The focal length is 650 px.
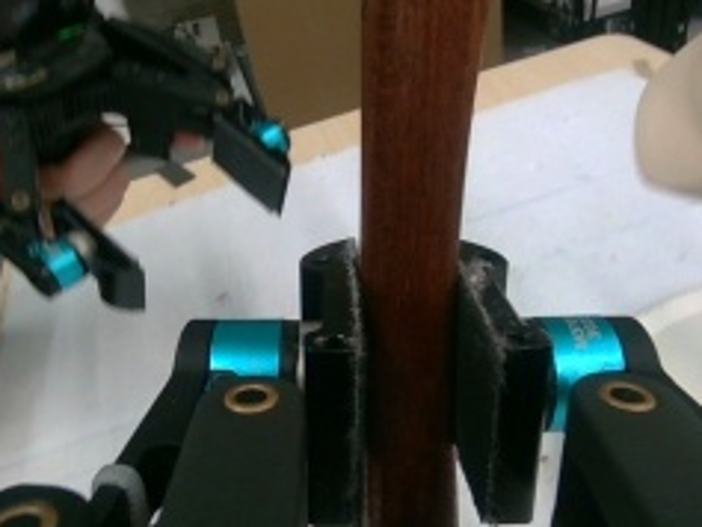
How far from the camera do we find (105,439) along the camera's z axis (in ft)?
1.046

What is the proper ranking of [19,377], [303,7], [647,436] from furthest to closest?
[303,7]
[19,377]
[647,436]

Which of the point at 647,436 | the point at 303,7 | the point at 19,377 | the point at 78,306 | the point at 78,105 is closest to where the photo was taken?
the point at 647,436

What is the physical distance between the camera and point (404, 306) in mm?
84

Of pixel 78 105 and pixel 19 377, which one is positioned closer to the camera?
pixel 78 105

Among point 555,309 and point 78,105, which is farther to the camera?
point 555,309

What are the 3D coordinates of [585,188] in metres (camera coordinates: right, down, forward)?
(0.149, -0.048, 0.415)

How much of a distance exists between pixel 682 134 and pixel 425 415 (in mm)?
158

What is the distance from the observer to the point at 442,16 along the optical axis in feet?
0.240

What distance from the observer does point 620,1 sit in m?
1.928

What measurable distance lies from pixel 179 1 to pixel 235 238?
2.130m

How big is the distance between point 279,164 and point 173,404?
175 millimetres

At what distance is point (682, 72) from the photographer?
0.216 m

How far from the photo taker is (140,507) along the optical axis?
0.065 metres

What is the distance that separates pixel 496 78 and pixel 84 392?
0.443 m

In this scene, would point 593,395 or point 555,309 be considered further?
point 555,309

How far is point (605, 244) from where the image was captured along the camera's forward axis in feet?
1.213

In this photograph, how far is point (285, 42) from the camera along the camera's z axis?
5.828 ft

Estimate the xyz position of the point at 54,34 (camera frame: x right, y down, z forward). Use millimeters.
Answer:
(-113, -87, 242)

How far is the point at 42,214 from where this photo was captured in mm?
206

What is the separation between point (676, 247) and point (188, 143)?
0.874 feet

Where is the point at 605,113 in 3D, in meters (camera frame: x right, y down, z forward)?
(0.188, -0.111, 0.483)

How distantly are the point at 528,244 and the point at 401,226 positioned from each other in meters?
0.314
